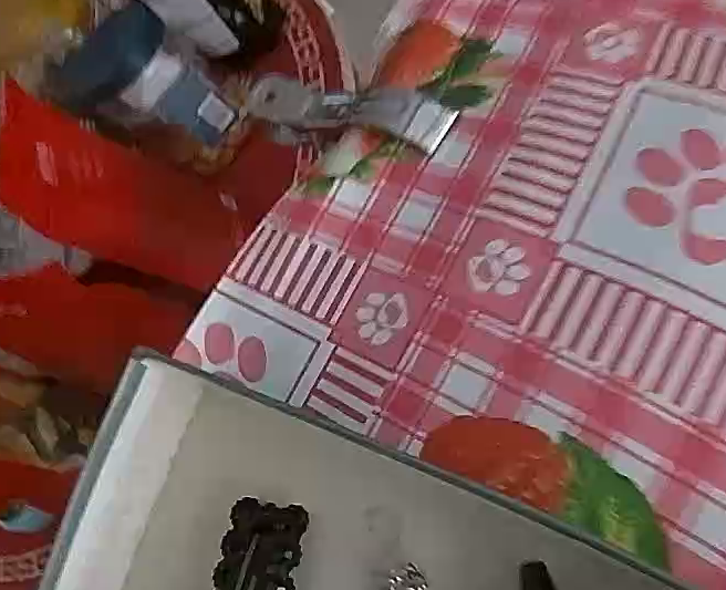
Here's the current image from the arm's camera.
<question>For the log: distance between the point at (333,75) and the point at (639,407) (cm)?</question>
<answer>45.5 cm.</answer>
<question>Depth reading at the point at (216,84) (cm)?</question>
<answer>53.0 cm.</answer>
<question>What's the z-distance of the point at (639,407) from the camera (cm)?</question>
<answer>16.7 cm.</answer>
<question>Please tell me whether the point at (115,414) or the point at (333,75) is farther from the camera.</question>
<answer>The point at (333,75).</answer>
